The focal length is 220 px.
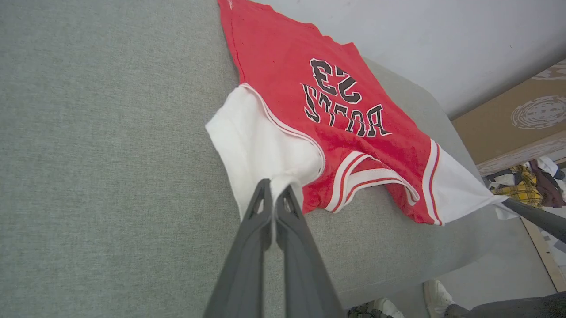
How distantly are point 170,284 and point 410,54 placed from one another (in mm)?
901

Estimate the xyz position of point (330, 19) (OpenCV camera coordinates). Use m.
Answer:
(0.134, -0.371, 0.593)

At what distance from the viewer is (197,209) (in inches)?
7.49

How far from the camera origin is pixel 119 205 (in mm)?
165

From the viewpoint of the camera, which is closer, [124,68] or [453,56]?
[124,68]

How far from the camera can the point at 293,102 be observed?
27.1 centimetres

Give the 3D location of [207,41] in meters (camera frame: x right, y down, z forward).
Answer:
(-0.097, -0.146, 0.279)

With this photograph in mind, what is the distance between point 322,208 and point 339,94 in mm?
189

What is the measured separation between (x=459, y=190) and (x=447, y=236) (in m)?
0.118

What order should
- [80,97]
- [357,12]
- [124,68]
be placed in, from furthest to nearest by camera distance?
[357,12], [124,68], [80,97]

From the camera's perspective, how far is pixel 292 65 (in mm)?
315

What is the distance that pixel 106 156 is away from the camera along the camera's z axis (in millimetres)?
172

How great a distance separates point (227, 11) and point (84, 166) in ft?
0.876

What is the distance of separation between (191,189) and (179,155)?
0.033 m

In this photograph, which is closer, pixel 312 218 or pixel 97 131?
pixel 97 131

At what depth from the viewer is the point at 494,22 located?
2.137ft

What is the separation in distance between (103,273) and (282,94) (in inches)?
9.16

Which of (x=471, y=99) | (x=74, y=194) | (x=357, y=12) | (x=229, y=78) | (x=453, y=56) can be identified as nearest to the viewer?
(x=74, y=194)

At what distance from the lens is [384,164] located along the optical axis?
296mm

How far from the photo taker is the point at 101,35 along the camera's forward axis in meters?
0.214

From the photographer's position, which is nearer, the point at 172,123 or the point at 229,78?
the point at 172,123

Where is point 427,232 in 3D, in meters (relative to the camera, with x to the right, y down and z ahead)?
(0.230, 0.125, 0.342)

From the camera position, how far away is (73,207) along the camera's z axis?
15.1cm
